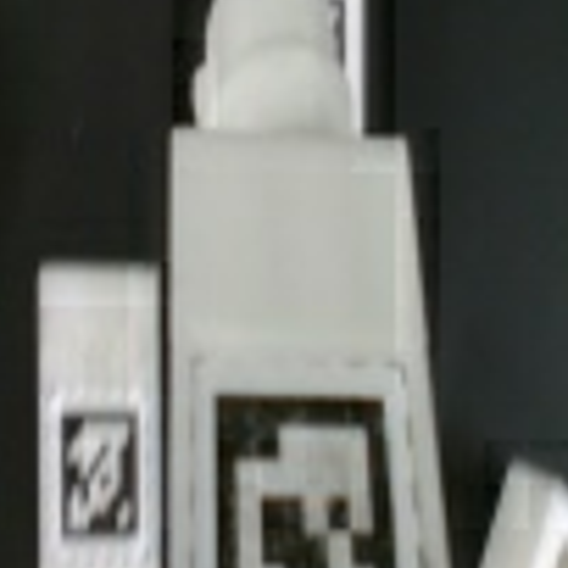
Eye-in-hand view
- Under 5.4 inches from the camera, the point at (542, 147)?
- no
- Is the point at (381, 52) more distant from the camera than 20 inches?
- no
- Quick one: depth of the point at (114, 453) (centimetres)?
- approx. 22.7 centimetres
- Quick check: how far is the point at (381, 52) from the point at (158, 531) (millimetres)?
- approx. 106 millimetres
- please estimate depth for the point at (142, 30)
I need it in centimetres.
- approx. 26.0 centimetres
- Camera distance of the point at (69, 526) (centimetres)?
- approx. 22.6 centimetres
